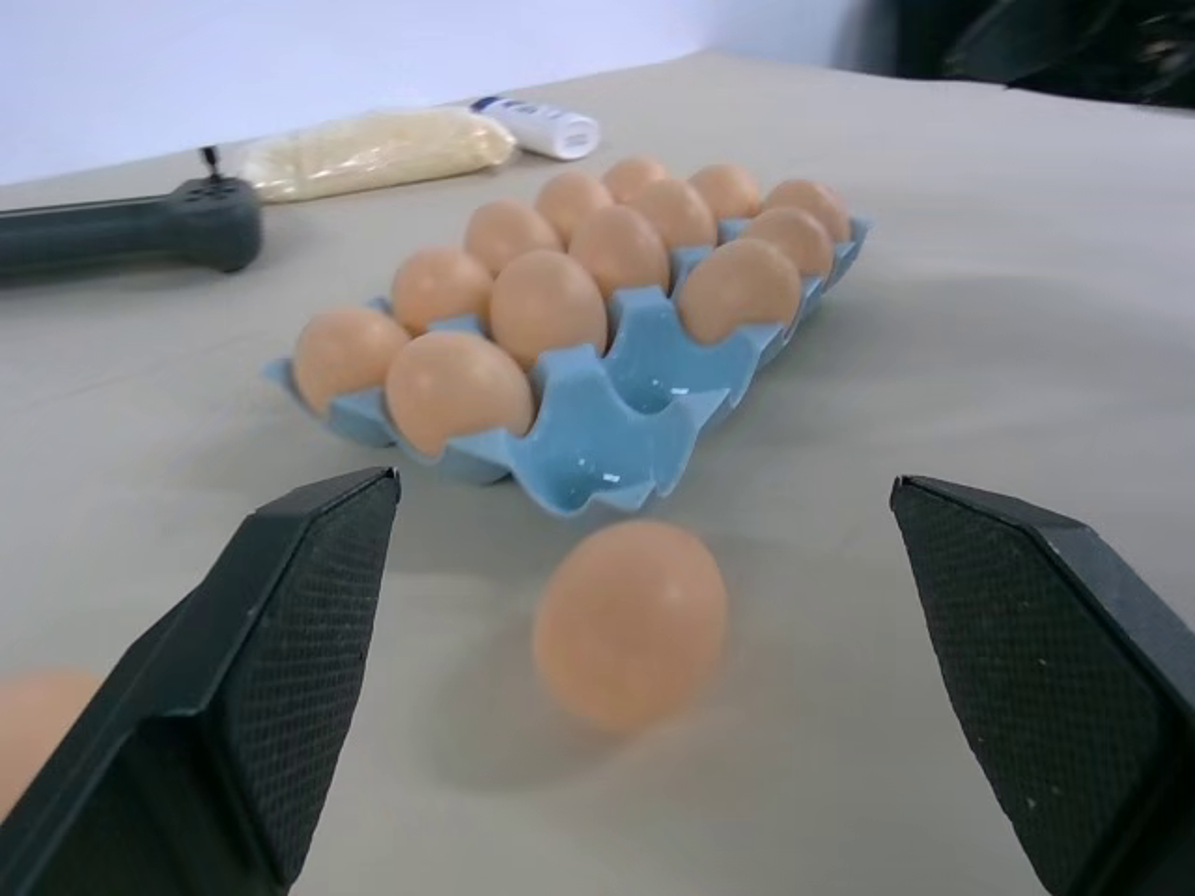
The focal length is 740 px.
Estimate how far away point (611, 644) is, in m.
0.140
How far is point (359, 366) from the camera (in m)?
0.222
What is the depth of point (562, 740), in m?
0.151
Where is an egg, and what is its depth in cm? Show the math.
Location: (749, 284)
Endpoints: (676, 305), (798, 271)
Size in pixels = √((798 - 676)² + (305 - 271)²) = 127 px
Actual size ≈ 4.3 cm
Depth = focal length × actual size / size in pixels = 740 × 4.3 / 127 = 25.1 cm
